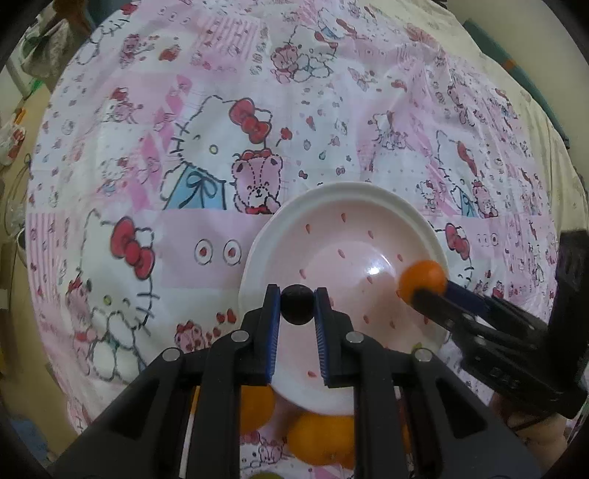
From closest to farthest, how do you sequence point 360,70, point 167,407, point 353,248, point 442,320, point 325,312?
point 167,407
point 325,312
point 442,320
point 353,248
point 360,70

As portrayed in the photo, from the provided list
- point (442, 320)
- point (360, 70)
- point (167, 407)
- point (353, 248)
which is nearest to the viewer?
point (167, 407)

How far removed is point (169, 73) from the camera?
0.18 m

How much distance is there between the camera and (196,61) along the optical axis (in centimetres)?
19.4

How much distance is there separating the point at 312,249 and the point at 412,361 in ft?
0.45

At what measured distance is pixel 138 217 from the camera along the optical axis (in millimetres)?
145

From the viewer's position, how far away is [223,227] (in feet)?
0.55

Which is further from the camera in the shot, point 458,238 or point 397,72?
point 397,72

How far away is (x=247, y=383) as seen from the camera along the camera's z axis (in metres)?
0.06

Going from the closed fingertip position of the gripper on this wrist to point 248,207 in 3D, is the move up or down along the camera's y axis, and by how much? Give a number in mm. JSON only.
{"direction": "up", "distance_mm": 58}

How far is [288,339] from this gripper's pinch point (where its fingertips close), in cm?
5.7

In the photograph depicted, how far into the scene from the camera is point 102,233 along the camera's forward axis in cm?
12.4

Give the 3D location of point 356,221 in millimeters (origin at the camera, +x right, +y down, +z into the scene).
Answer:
(55, -14, 204)

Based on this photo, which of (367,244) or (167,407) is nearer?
(167,407)

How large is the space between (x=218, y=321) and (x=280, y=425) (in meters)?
0.11

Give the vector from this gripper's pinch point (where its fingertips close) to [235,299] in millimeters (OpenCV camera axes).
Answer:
(-45, 12, 30)

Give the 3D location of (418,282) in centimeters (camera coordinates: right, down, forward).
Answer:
(9.5, 3.6, 15.6)

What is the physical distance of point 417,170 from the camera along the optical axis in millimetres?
235

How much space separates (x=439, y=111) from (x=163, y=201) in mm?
409

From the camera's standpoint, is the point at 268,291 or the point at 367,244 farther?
the point at 367,244

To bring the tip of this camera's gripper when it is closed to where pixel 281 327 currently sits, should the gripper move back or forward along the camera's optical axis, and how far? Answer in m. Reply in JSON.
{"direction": "forward", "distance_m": 0.036}

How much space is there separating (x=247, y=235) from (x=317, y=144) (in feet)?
0.36

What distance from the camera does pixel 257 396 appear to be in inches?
4.80

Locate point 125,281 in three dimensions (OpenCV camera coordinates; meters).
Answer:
(-0.125, 0.033, 0.129)

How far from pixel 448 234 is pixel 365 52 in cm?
30.5

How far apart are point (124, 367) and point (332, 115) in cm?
30.2

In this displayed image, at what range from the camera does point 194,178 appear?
0.549ft
